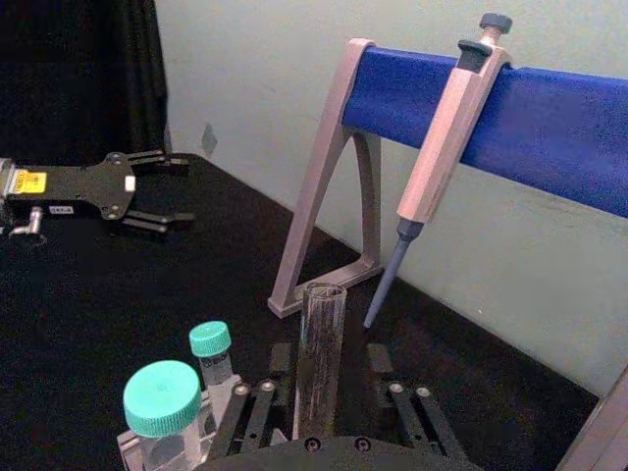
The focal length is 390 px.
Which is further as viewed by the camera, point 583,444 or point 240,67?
point 240,67

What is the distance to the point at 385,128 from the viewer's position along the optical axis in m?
0.32

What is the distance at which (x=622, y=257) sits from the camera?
31.8cm

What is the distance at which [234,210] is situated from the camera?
0.64 meters

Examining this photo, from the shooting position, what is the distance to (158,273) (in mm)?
467

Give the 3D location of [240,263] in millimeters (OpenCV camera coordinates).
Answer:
(-91, 36, 500)

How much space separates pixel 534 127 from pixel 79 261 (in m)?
0.50

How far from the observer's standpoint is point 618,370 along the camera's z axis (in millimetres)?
341

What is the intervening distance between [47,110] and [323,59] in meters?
0.66

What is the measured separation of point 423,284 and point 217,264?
26.0 cm

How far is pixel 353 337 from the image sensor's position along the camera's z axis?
396mm

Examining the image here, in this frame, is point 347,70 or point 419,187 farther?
point 347,70

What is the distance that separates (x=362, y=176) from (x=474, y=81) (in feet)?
0.65

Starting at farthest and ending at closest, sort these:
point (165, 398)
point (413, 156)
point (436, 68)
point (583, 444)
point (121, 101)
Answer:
point (121, 101)
point (413, 156)
point (436, 68)
point (583, 444)
point (165, 398)

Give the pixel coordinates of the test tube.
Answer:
(320, 343)

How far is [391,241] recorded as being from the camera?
1.643 ft

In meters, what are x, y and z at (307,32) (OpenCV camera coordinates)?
(-0.005, -0.275, 0.520)

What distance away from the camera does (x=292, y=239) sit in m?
0.39
